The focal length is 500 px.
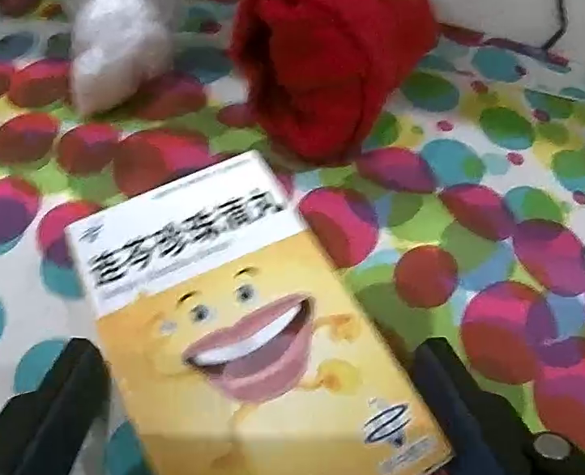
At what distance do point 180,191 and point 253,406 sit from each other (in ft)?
0.174

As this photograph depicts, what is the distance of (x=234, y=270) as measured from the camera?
10.3 cm

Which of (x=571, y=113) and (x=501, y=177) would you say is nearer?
(x=501, y=177)

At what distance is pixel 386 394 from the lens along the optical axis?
0.089 m

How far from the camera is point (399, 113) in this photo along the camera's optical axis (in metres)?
0.178

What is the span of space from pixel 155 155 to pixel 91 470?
101 mm

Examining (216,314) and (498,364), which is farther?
(498,364)

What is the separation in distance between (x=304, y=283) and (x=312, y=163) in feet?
0.212

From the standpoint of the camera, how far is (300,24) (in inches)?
5.17

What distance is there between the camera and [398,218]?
146 mm

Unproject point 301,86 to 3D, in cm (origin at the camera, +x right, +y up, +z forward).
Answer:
(0.3, 4.5, 14.4)

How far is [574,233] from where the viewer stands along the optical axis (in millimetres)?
151

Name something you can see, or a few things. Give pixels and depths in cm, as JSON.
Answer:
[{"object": "yellow box", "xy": [258, 362], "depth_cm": 9.2}]

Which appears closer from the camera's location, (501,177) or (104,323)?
(104,323)

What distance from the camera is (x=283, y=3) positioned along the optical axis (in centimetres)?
13.1

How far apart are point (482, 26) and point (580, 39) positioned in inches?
2.02

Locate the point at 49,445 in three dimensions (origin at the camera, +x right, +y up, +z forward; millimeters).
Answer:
(-42, -37, 74)

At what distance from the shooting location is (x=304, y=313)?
0.323 feet
